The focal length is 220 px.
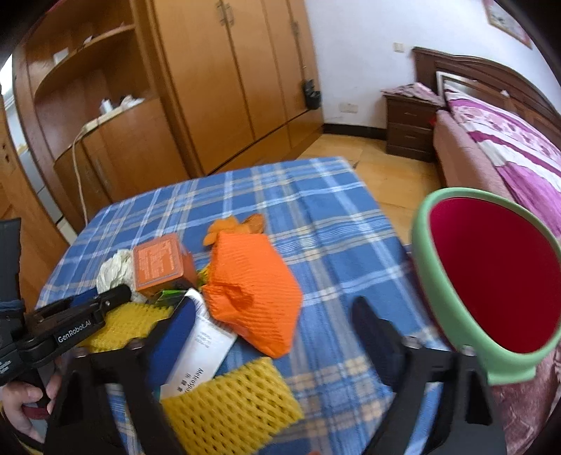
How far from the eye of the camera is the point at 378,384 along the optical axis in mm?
113

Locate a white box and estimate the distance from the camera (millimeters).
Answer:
(206,346), 133 millimeters

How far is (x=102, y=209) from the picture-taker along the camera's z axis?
1.323 feet

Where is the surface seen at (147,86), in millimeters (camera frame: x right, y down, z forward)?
(-501, -601, 578)

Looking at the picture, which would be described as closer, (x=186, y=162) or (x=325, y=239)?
(x=325, y=239)

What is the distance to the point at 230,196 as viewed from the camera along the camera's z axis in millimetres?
317

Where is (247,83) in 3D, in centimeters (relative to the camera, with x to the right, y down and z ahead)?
(-14.6, -80.2, 89.1)

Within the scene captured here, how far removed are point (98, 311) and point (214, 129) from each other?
35.53 inches

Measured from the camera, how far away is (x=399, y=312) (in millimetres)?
147

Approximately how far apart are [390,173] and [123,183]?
155.0 centimetres

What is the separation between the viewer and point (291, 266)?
8.05 inches

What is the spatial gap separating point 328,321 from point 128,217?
0.381 metres

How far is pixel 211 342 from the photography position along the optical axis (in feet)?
0.445

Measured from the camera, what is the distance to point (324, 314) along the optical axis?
0.163m

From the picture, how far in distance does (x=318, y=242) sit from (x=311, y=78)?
1855mm

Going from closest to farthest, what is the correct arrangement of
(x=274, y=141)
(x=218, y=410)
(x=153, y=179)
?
(x=218, y=410) < (x=153, y=179) < (x=274, y=141)

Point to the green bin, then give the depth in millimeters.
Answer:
(431,279), 136 millimeters

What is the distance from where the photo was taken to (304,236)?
0.231 metres

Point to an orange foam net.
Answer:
(252, 298)

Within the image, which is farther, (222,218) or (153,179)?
(153,179)
